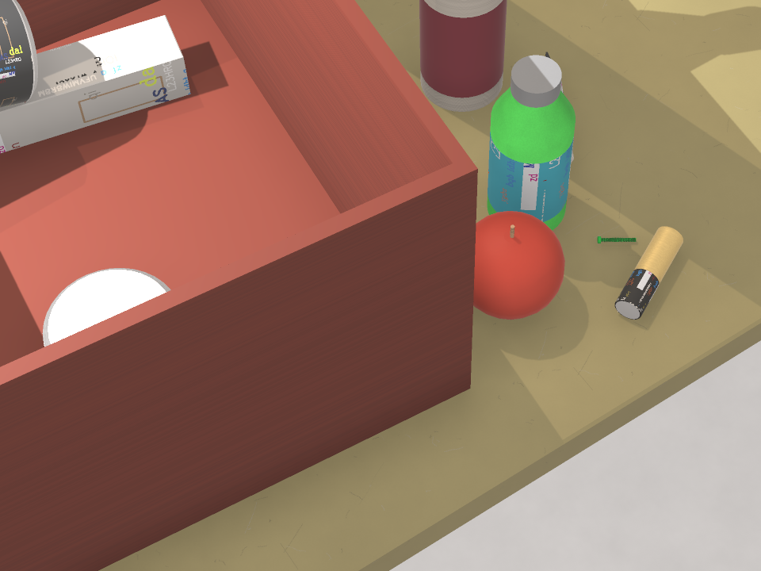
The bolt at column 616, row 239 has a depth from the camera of 1050 millimetres.
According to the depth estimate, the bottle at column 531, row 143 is 978 millimetres from the camera.
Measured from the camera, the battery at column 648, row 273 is 1016 millimetres away.
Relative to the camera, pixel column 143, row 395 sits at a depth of 818 millimetres.
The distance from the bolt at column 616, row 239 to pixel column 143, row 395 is 368 millimetres.
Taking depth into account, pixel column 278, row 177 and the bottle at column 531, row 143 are 193 millimetres apart.
